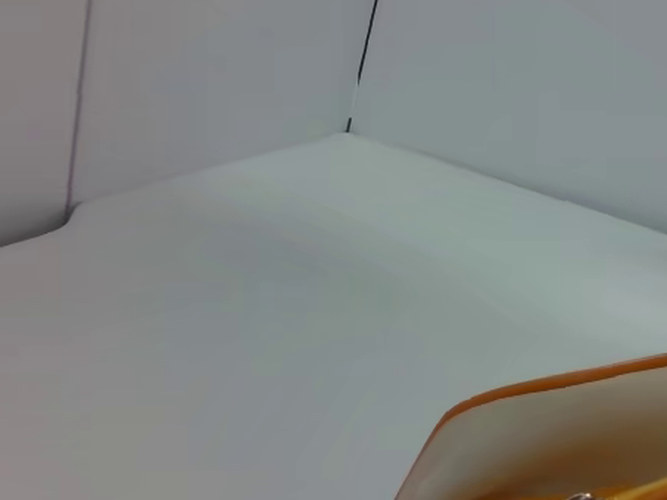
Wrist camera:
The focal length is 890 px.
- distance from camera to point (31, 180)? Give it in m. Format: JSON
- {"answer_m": 0.53}
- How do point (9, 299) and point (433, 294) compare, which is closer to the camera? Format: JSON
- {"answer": "point (9, 299)"}
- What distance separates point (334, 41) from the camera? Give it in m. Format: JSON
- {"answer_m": 0.84}
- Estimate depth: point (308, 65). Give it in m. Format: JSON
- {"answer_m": 0.81}
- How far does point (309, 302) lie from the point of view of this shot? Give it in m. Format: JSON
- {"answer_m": 0.51}
